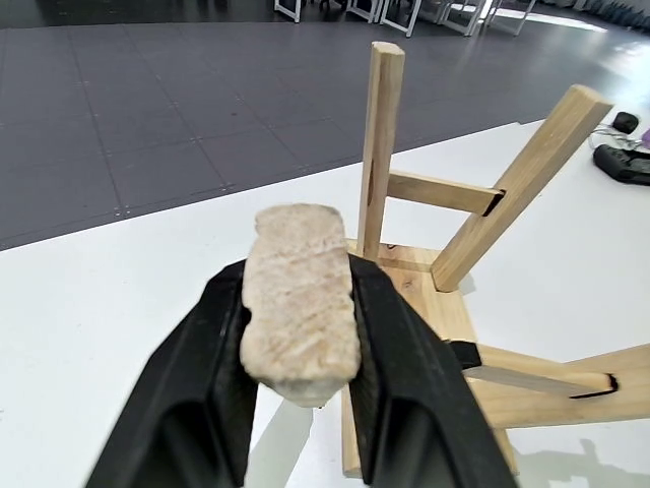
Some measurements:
**In the picture, is moving to the black controller from the centre a move towards or away from the right edge?**
Towards.

**Which side edge, left or right, would the black controller leave the frame through if it took the longest horizontal path out?**
Left.

